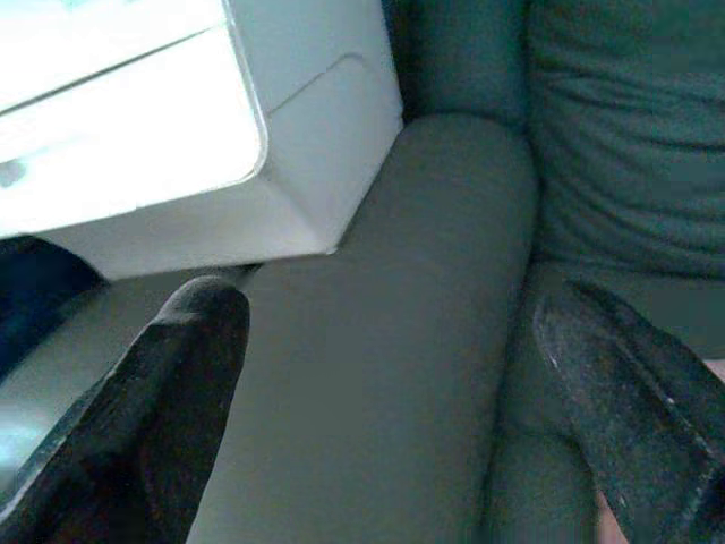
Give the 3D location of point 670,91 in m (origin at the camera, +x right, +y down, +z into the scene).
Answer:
(0.303, -0.180, 0.452)

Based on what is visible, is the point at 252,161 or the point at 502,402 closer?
the point at 252,161

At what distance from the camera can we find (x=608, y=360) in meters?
0.08

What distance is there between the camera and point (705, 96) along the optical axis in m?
0.44

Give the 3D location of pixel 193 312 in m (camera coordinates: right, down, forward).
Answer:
(-0.030, 0.007, 0.078)

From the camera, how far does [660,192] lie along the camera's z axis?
0.47 m

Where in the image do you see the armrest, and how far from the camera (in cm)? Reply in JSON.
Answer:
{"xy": [397, 295], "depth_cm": 36.2}

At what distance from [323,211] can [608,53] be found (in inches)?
13.72

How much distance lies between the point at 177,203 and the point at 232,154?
9.2cm

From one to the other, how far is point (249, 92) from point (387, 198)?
205 millimetres

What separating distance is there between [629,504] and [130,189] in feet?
1.05

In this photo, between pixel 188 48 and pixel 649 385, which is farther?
pixel 188 48

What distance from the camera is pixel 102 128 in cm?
29.2

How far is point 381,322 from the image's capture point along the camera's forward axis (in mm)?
343

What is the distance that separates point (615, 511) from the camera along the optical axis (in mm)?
75

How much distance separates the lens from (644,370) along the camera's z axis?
0.07 m

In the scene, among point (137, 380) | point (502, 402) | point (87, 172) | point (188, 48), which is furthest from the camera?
point (502, 402)

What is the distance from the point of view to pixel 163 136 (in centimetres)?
27.8
